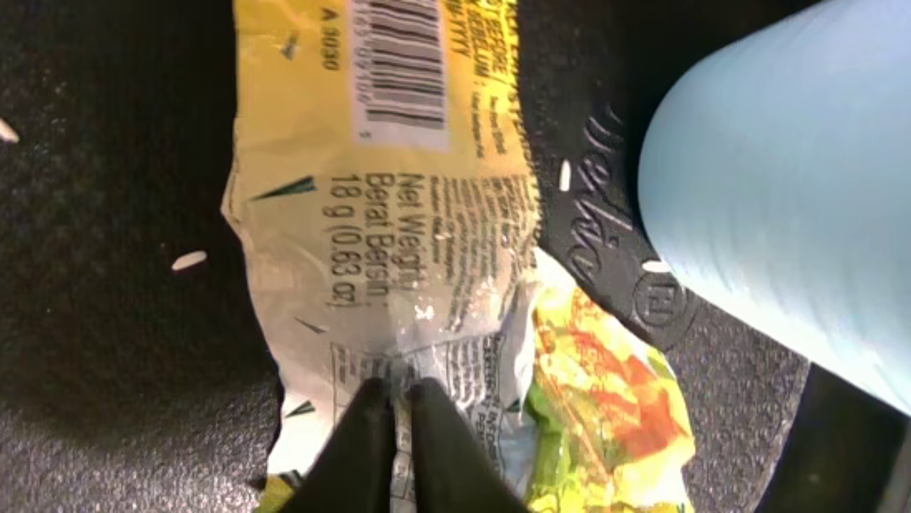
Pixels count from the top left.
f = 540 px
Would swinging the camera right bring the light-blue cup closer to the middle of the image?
Yes.
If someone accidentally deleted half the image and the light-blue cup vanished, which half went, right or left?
Right.
